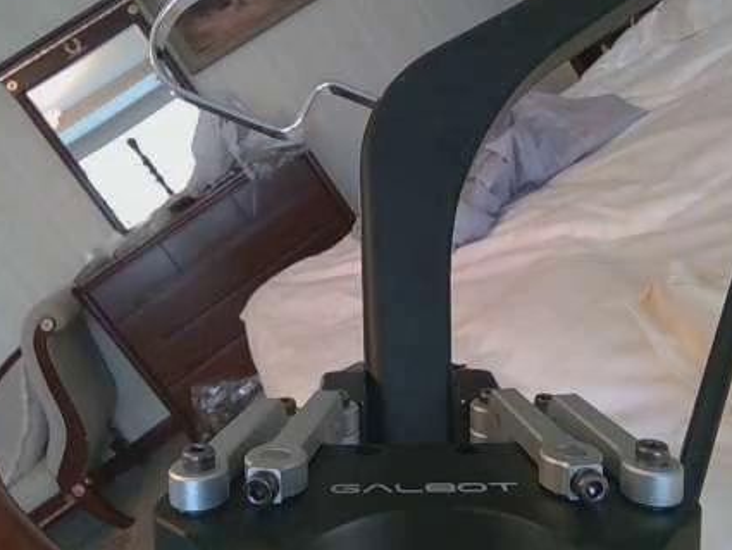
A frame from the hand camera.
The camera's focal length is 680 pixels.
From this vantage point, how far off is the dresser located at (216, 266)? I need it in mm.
I'd say 2901 millimetres.
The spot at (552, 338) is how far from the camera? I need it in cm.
The camera is 56.3 centimetres from the spot at (552, 338).
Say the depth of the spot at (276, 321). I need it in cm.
Somewhere near 123.5 centimetres.
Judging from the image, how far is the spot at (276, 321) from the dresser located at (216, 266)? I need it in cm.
Best guess: 173.7 centimetres.
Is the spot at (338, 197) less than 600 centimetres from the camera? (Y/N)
Y
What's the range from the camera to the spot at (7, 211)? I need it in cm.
Close to 312.2 centimetres.
